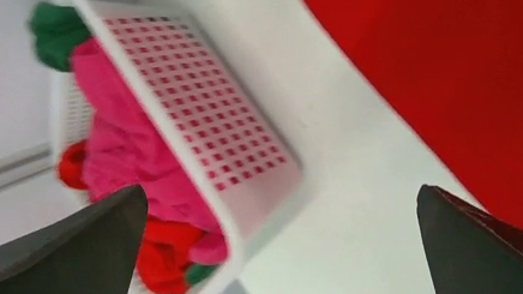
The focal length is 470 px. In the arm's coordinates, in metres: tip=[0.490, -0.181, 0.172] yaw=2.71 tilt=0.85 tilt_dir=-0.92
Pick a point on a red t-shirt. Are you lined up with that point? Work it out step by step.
Red t-shirt: at (497, 13)
Spot straight below the gripper: (495, 68)
Error right in the image: about -0.005 m
Error up in the image: about 0.027 m
Image right, in the arm's axes = (cos(yaw), sin(yaw)) = (cos(2.71), sin(2.71)) = (-0.908, 0.418)
Image up, in the arm's axes = (-sin(yaw), cos(yaw)) = (-0.418, -0.908)
Move = error right * image right + error up * image up = -0.005 * (-0.908, 0.418) + 0.027 * (-0.418, -0.908) = (-0.007, -0.027) m
Target = tip + move = (0.490, -0.181) + (-0.007, -0.027) = (0.483, -0.208) m
Distance to move = sqrt((-0.007)^2 + (-0.027)^2) = 0.028 m
Lined up (within 0.02 m)? 0.028 >= 0.02, so no
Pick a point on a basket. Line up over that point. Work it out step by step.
Basket: at (221, 135)
Spot straight below the gripper: (495, 68)
Error right in the image: about -0.163 m
Error up in the image: about -0.082 m
Image right, in the arm's axes = (cos(yaw), sin(yaw)) = (cos(2.71), sin(2.71)) = (-0.908, 0.418)
Image up, in the arm's axes = (-sin(yaw), cos(yaw)) = (-0.418, -0.908)
Move = error right * image right + error up * image up = -0.163 * (-0.908, 0.418) + (-0.082) * (-0.418, -0.908) = (0.182, 0.006) m
Target = tip + move = (0.490, -0.181) + (0.182, 0.006) = (0.672, -0.175) m
Distance to move = sqrt(0.182^2 + 0.006^2) = 0.182 m
Lined up already (within 0.02 m)? 0.182 >= 0.02, so no
